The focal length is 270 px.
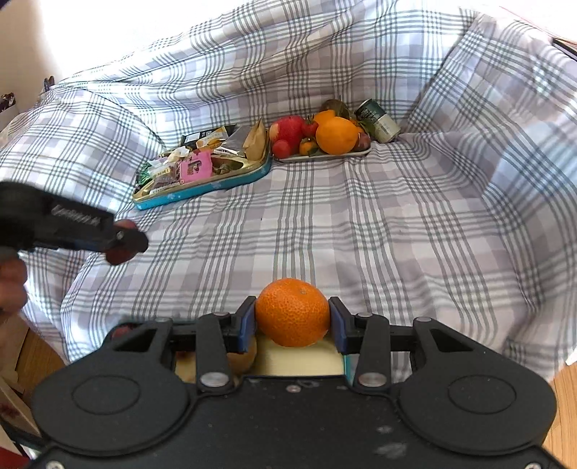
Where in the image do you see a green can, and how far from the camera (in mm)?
[377,120], 502 mm

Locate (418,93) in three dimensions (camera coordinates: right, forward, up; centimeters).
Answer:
(24.8, 44.6, 28.8)

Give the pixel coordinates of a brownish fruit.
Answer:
[245, 359]

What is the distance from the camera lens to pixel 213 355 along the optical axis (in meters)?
0.067

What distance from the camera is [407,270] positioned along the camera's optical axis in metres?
0.274

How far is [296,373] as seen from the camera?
239mm

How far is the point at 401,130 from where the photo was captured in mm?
510

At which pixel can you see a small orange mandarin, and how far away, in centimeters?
[292,311], 12.2 centimeters

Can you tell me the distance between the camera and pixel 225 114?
1.963 feet

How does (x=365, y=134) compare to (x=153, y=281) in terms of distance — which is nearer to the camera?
(x=153, y=281)

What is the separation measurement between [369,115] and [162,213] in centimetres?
46.0

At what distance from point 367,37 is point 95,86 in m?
0.661

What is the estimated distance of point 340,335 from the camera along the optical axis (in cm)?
10.0

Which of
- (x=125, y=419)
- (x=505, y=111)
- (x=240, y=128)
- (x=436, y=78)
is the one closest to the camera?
(x=125, y=419)

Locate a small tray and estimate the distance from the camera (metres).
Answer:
[324, 156], 0.475 metres

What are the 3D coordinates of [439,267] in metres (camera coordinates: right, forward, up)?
(0.160, 0.270, -0.034)

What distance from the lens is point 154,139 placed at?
0.609 m

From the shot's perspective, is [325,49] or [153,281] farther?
[325,49]

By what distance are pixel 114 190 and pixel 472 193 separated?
696mm

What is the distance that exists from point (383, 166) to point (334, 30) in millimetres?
280

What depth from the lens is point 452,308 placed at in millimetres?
222
